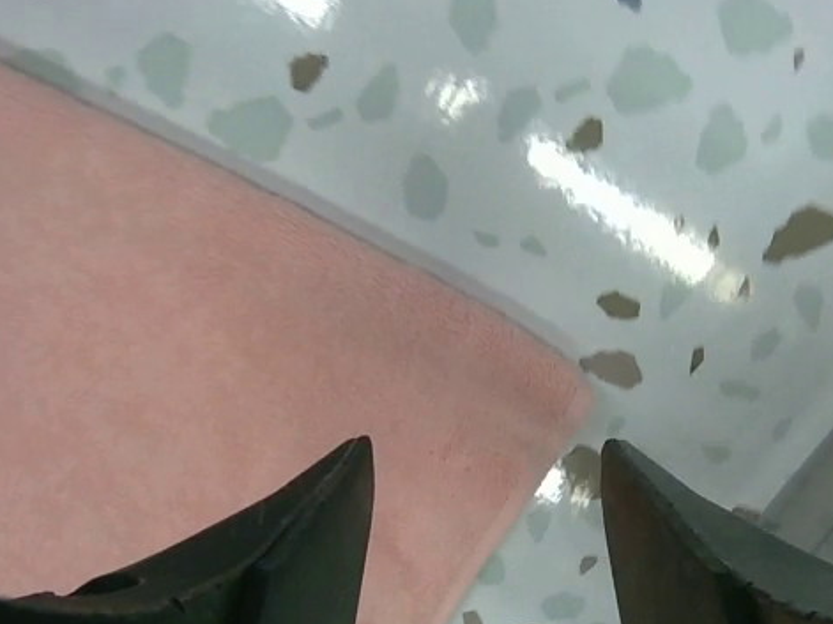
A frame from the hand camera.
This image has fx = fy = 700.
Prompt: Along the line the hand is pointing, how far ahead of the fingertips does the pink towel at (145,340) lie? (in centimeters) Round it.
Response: about 7 cm

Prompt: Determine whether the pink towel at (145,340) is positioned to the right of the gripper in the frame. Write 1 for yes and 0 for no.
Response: 0

